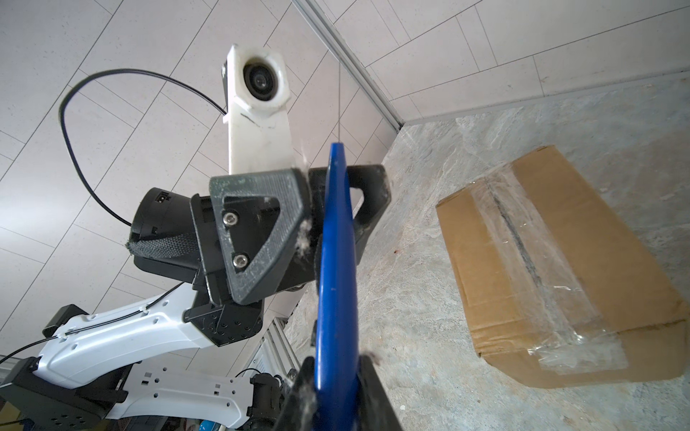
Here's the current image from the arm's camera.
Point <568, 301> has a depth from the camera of 18.6 centimeters.
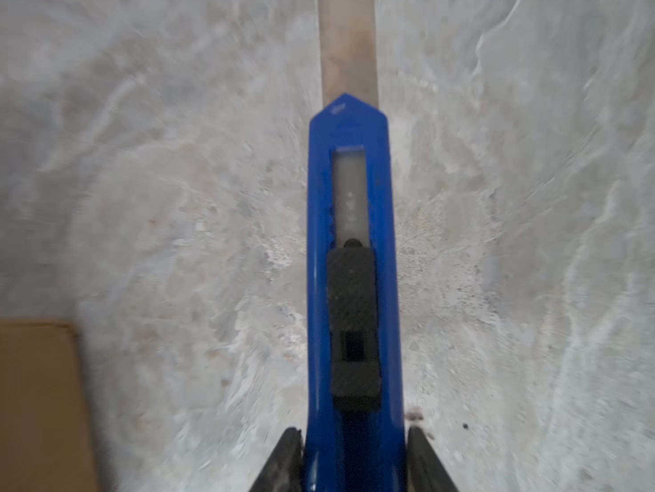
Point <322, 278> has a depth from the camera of 8.1 centimeters.
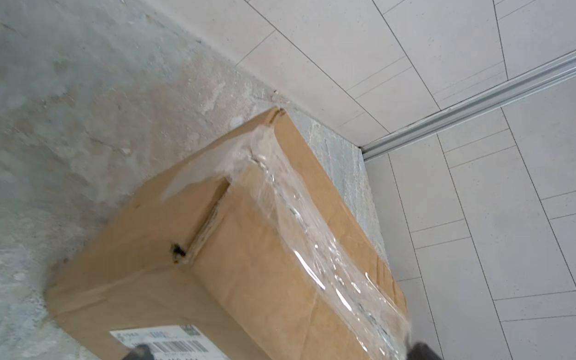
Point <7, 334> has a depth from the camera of 18.1 centimeters.
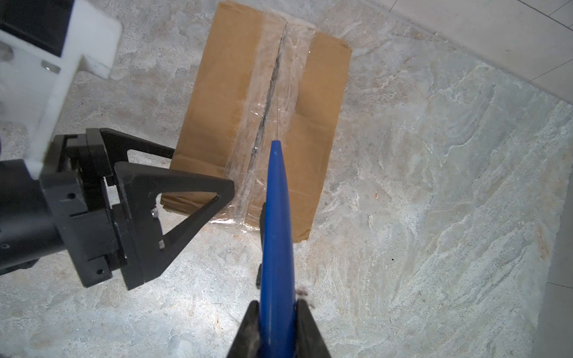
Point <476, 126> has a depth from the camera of 40.9 centimeters.
